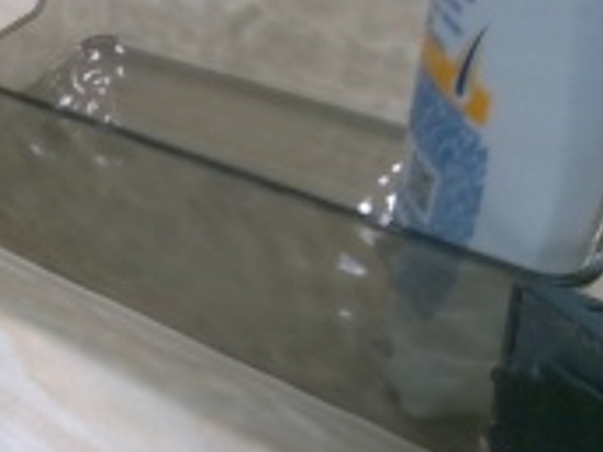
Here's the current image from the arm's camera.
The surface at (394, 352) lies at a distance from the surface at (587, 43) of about 0.089 m.
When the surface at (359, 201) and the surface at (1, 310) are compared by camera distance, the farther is the surface at (359, 201).
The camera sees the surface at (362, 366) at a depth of 0.209 m.
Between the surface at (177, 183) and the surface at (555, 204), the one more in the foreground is the surface at (555, 204).
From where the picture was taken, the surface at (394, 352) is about 0.198 m away.
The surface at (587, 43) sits 0.140 m from the camera.
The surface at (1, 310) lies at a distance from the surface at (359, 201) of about 0.140 m.
